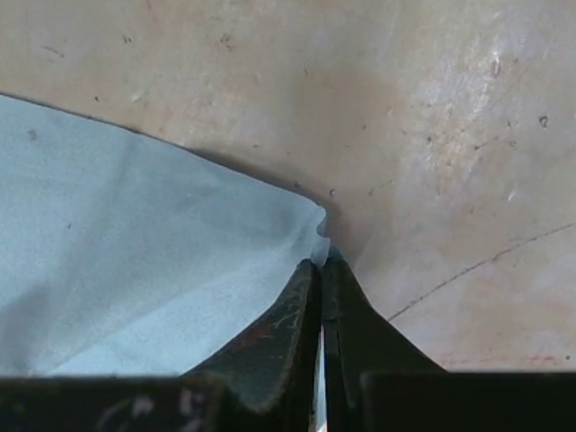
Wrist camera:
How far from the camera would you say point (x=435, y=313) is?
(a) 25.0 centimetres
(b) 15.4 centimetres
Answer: (b) 15.4 centimetres
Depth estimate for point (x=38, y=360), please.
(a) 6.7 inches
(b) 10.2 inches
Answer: (a) 6.7 inches
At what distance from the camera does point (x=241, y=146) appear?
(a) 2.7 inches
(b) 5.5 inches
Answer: (b) 5.5 inches
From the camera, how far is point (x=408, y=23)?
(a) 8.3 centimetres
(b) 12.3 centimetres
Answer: (b) 12.3 centimetres
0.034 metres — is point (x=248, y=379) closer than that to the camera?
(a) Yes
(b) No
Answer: (b) No
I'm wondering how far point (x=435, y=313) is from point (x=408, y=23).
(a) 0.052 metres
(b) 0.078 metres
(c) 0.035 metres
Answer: (b) 0.078 metres
